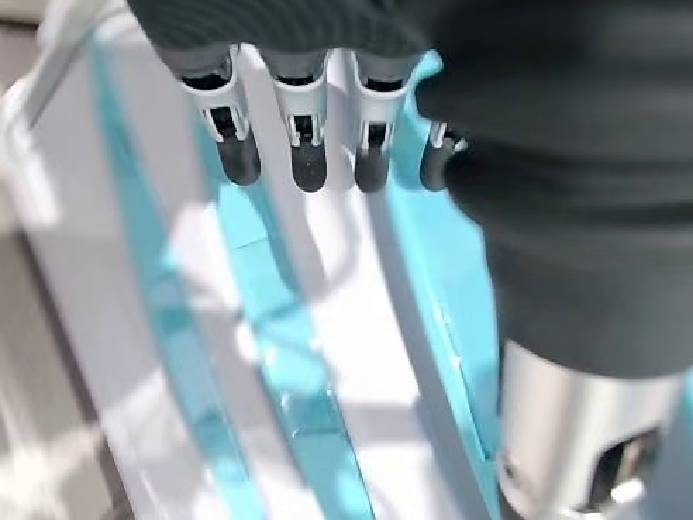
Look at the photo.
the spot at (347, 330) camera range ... 0.202 metres.
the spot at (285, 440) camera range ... 0.246 metres.
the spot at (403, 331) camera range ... 0.183 metres.
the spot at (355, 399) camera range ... 0.205 metres.
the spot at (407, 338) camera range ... 0.182 metres.
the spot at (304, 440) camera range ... 0.235 metres.
